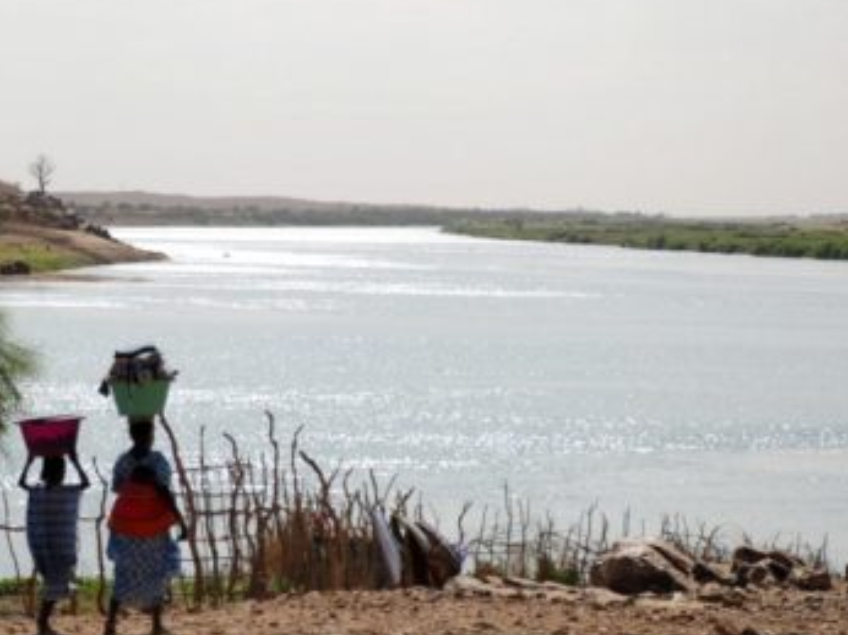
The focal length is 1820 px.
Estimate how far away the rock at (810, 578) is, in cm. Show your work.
Endpoints: (791, 579), (833, 579)
Actual size ≈ 38.7 cm
Apparent size = 833 - 791 = 42 px
Depth = focal length × actual size / apparent size = 1820 × 38.7 / 42 = 1677.0 cm
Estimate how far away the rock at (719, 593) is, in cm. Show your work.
Endpoints: (698, 591), (746, 598)
Actual size ≈ 38.0 cm
Apparent size = √((746 - 698)² + (598 - 591)²) = 49 px
Depth = focal length × actual size / apparent size = 1820 × 38.0 / 49 = 1411.4 cm
